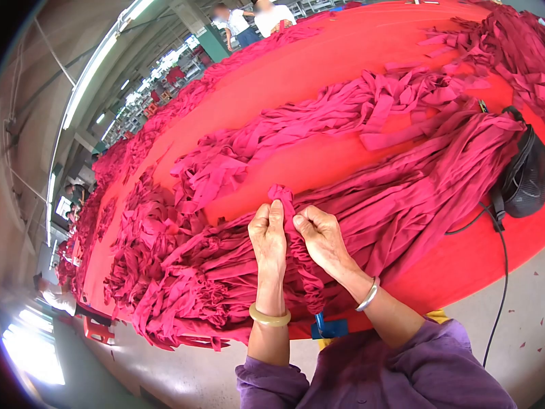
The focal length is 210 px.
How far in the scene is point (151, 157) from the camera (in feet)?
4.79

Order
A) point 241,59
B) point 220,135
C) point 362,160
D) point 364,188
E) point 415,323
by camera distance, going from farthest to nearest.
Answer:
1. point 241,59
2. point 220,135
3. point 362,160
4. point 364,188
5. point 415,323

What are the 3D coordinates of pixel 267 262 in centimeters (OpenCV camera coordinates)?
(-0.8, 8.2, 28.8)

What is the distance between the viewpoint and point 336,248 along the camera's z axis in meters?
0.27

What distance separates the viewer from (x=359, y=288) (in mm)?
255

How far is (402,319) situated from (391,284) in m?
0.10

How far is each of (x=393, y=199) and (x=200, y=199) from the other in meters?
0.56

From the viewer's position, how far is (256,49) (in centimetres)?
135.2

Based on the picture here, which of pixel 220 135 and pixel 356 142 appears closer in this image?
pixel 356 142

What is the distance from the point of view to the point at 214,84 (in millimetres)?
1514

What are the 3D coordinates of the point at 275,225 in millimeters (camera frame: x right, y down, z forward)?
(4, 29, 297)

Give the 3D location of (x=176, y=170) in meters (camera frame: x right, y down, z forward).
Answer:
(-0.430, -0.149, 0.852)

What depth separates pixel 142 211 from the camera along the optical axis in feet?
2.95

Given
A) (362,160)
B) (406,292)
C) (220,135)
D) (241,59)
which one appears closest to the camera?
(406,292)

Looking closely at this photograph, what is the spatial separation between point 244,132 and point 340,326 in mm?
649

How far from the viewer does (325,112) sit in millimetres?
540

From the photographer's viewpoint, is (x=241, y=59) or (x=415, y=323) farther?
(x=241, y=59)

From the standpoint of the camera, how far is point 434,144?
1.086 ft

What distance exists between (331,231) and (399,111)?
438mm

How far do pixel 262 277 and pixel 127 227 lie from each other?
1.01 metres

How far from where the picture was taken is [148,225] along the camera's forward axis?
0.70 m

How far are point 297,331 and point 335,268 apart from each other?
19.7 cm

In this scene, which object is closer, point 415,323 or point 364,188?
point 415,323
